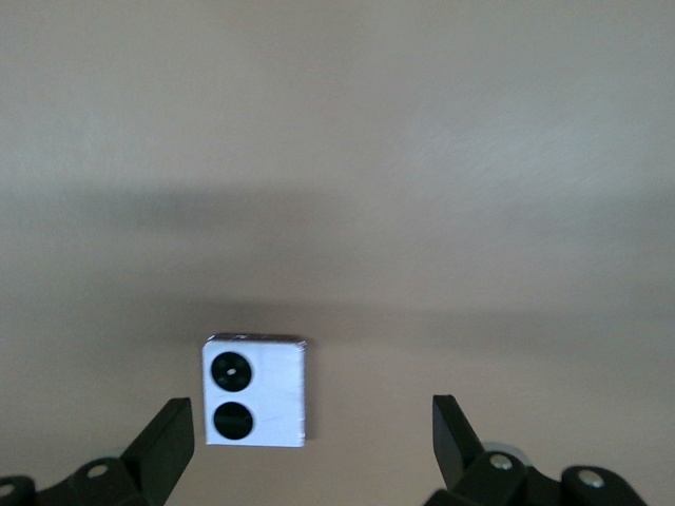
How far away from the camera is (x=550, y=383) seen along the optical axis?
0.304 meters

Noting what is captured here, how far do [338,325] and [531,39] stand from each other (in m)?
0.234

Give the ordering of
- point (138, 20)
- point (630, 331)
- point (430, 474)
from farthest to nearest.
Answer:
point (430, 474)
point (630, 331)
point (138, 20)

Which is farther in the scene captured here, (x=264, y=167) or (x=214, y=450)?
(x=214, y=450)

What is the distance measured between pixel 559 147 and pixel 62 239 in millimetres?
359

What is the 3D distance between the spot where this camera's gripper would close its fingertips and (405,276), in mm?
149

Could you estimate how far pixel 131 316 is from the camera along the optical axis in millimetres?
306

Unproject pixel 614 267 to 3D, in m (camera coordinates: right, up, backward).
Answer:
(0.195, -0.009, -0.288)

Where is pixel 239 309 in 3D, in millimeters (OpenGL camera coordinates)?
(-74, -40, -302)

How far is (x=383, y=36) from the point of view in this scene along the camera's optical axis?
10.53 inches

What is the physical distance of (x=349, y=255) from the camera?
0.293 metres

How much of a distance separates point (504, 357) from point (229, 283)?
21.1 centimetres

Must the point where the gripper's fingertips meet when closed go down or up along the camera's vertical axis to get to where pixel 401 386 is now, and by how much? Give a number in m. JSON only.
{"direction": "down", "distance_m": 0.040}

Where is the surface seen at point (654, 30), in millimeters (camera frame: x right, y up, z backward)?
(202, 145, -261)

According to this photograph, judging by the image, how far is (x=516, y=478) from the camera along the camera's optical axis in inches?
3.85

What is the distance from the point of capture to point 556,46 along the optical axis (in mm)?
265

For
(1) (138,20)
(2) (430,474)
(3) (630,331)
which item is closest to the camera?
(1) (138,20)

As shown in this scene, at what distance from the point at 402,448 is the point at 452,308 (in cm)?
11.9

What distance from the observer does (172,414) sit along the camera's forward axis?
0.133 metres

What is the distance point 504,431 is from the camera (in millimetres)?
312

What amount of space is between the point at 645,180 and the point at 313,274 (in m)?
0.238

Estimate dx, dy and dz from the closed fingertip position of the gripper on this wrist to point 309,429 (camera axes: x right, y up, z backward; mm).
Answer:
(-13, -77, -153)

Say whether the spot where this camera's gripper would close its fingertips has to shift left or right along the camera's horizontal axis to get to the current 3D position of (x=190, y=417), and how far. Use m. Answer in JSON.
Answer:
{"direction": "left", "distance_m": 0.044}

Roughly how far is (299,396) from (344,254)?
109mm

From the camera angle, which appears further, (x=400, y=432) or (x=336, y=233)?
(x=400, y=432)

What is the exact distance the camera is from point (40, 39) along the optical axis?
0.900ft

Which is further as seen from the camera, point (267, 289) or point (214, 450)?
point (214, 450)
